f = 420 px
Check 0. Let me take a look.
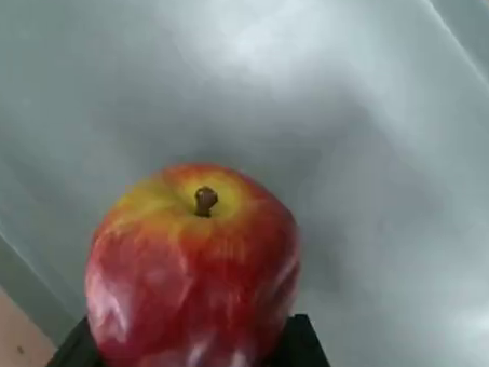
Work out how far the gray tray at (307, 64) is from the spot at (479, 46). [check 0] 68 millimetres
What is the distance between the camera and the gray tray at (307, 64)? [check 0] 183 millimetres
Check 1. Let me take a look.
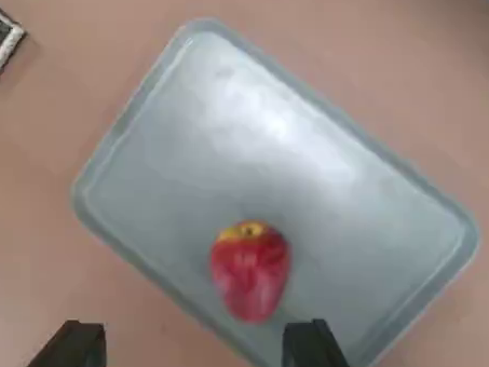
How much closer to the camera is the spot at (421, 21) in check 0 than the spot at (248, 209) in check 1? 246 millimetres
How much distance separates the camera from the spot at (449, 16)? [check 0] 171 millimetres
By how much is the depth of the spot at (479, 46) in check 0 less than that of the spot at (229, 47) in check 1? 239 millimetres
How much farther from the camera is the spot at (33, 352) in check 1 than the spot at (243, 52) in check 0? 286 millimetres
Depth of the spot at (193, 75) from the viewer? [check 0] 189 millimetres
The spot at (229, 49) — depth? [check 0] 185 millimetres
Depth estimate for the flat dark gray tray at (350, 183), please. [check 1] 405 millimetres
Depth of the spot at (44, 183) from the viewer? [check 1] 453 millimetres
